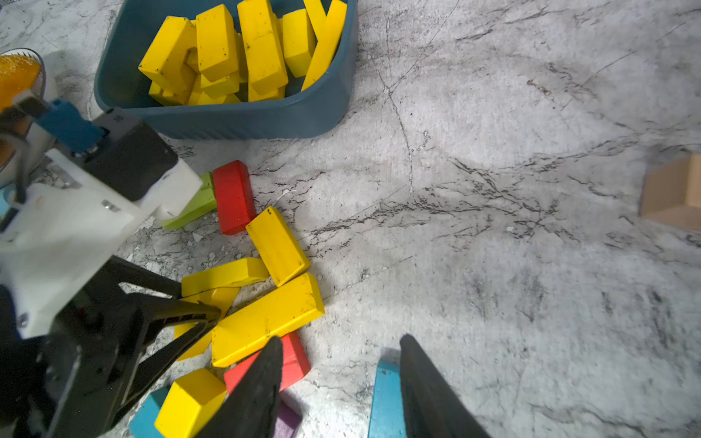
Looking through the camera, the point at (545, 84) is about 8 in away.
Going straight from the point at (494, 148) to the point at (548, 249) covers 3 in.
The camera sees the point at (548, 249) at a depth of 7 in.
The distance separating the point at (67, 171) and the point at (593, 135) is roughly 12 in.
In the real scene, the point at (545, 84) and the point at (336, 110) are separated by 7 in, point to point.
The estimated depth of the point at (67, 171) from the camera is 4 in.
